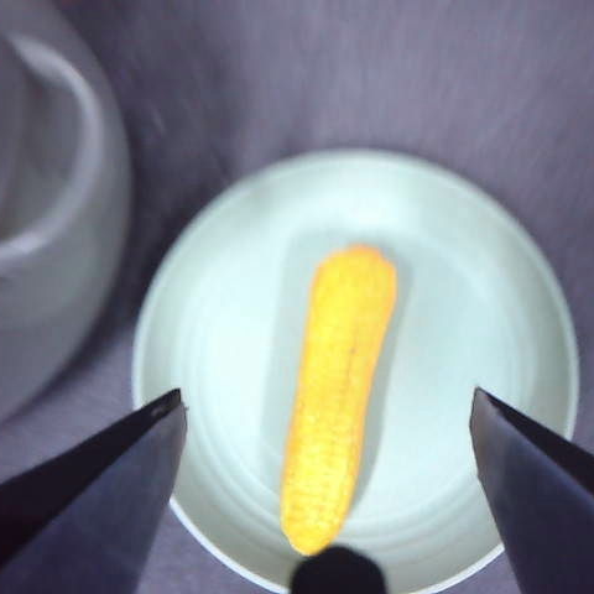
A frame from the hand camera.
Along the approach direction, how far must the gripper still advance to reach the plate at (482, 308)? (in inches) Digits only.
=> 5.5
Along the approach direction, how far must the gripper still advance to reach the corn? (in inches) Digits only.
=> 3.6
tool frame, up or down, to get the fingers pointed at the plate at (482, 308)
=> down
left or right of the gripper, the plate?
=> right
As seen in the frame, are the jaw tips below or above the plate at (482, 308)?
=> below
